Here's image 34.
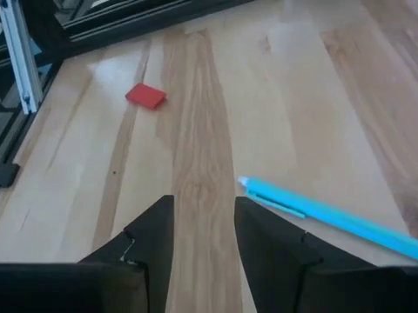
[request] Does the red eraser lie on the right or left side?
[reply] left
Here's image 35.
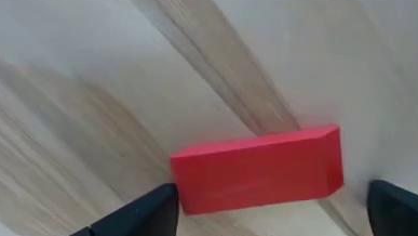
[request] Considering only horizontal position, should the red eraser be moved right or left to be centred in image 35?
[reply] left
